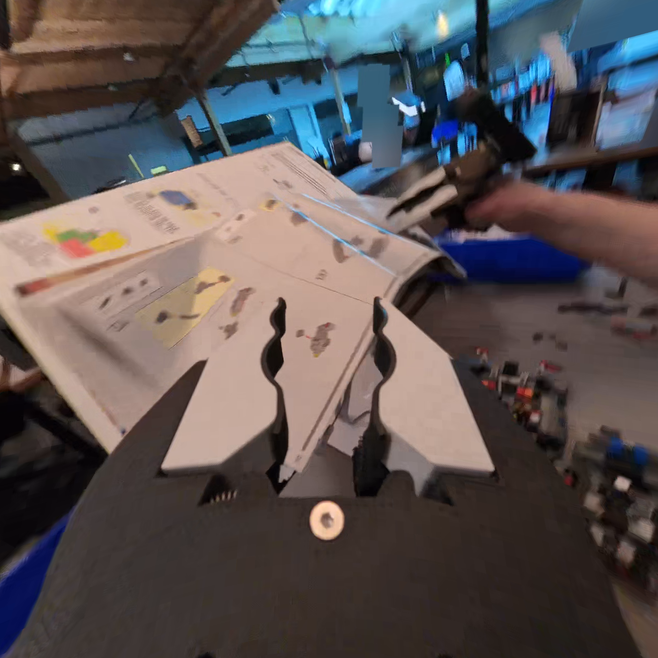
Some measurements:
Measured in 3D, the distance from the open instruction booklet seen at column 220, row 270 to the blue bin seen at column 516, row 256 is 546 mm.
The photo places the spot at pixel column 547, row 131 at a depth of 1612 mm.
In camera coordinates, the blue bin seen at column 516, row 256 has a depth of 530 mm.
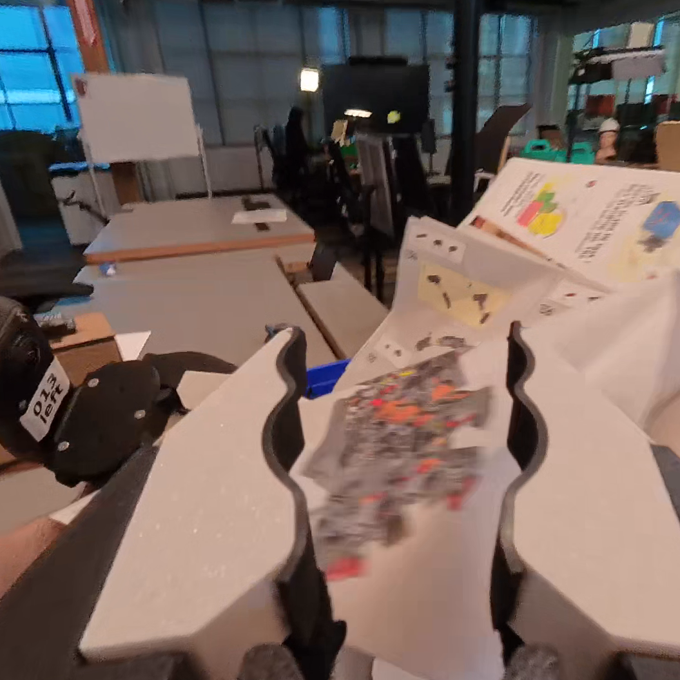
Measured in 3D, the distance from the spot at pixel column 586, row 398 to the spot at pixel column 372, row 159 is 1692 mm.
The photo places the spot at pixel column 128, row 155 at a depth of 4543 mm.
In camera coordinates, the spot at pixel column 133, row 619 has a depth of 65 mm.
